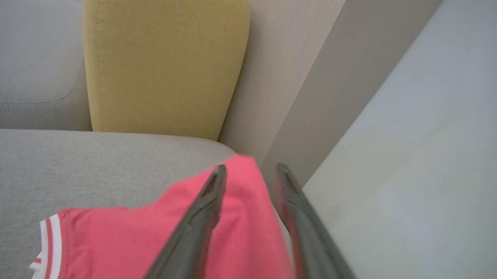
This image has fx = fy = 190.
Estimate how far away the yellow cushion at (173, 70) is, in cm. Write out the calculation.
Physical size ≈ 29.8 cm
Opposite edges: (85, 70), (241, 70)
Size in the image = 241 - 85 = 156 px
Distance from the camera = focal length × physical size / size in the image = 190 × 29.8 / 156 = 36.3 cm
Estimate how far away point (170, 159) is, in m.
0.330
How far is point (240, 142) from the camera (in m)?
0.472
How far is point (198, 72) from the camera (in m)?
0.387
